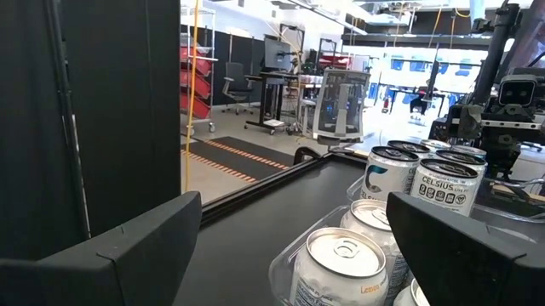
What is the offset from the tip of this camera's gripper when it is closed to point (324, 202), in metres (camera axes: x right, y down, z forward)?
(0.089, 0.075, 0.441)

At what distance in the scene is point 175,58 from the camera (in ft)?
4.060

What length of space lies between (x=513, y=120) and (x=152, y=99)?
123.2 cm

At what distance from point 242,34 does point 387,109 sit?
9.062 feet

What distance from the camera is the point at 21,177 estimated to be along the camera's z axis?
0.914m

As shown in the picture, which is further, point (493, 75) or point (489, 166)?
point (493, 75)

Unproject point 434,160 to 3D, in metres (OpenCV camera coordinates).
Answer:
(0.172, 0.005, 0.295)

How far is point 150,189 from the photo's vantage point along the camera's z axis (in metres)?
1.367

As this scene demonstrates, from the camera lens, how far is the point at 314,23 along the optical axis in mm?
4779

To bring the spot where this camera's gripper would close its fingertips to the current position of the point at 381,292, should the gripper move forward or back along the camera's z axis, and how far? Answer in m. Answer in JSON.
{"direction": "forward", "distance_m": 0.065}

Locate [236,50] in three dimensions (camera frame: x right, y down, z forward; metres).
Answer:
(-0.679, -1.847, 4.825)

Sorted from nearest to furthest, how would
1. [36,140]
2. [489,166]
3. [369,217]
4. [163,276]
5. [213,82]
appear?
1. [163,276]
2. [369,217]
3. [489,166]
4. [36,140]
5. [213,82]

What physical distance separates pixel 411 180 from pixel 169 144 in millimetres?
1265

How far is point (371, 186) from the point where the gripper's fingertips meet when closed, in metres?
0.239

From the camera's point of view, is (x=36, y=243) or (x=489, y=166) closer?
(x=489, y=166)

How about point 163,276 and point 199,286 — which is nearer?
point 163,276

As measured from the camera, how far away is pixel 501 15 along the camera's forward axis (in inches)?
36.06

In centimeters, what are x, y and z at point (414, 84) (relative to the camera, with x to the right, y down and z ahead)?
(208.7, -106.8, 410.6)

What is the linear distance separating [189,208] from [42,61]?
1.075m

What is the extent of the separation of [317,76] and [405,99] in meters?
1.372

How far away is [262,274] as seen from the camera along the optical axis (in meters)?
0.346

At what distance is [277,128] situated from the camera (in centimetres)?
471.5

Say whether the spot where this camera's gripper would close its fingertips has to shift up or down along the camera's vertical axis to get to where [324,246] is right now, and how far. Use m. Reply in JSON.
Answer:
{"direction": "down", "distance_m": 0.041}

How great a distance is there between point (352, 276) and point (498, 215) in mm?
546

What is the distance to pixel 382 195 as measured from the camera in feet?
1.036

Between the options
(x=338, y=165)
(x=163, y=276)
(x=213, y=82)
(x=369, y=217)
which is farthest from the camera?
(x=213, y=82)

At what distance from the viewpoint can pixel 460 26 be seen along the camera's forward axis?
13.142 feet
